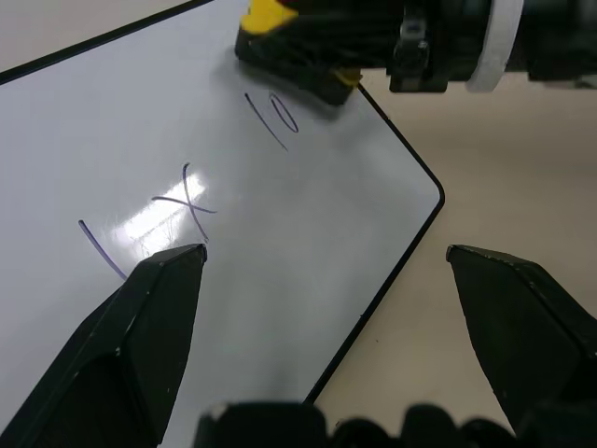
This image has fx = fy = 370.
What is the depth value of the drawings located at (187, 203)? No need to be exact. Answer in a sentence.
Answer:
The range from the camera to the drawings located at (187, 203) is 0.17 meters.
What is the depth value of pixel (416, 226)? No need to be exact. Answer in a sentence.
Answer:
The range from the camera to pixel (416, 226) is 0.24 meters.
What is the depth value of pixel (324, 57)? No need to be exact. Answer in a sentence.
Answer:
The range from the camera to pixel (324, 57) is 0.17 meters.
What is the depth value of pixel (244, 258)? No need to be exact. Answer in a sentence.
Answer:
The range from the camera to pixel (244, 258) is 0.18 meters.
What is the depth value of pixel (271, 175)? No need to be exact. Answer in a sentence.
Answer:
The range from the camera to pixel (271, 175) is 0.20 meters.
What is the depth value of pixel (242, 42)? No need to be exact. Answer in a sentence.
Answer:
The range from the camera to pixel (242, 42) is 0.18 meters.
